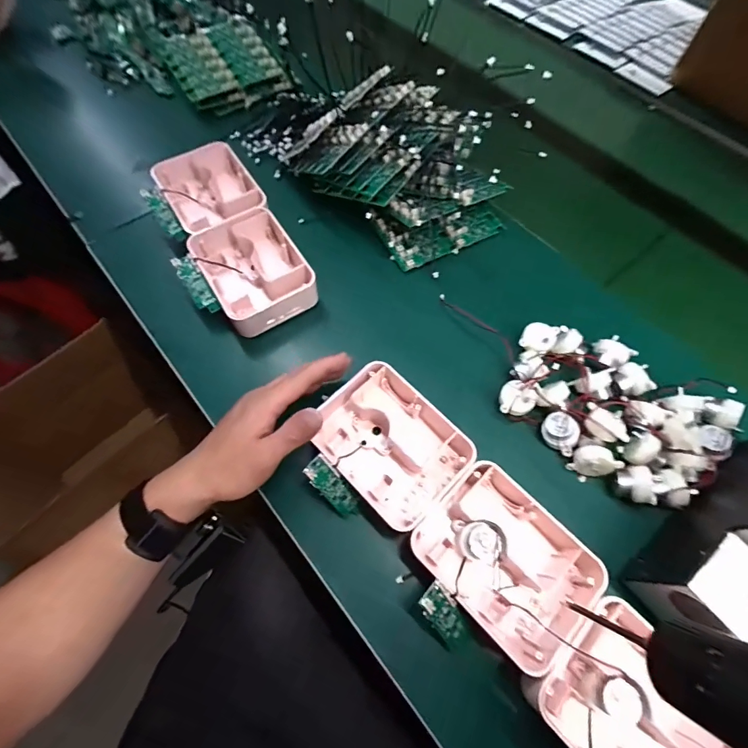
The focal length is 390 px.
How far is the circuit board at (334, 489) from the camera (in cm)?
33.2
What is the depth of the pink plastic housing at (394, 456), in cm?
35.4
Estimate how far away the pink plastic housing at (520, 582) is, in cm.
31.5
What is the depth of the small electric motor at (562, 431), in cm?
36.9
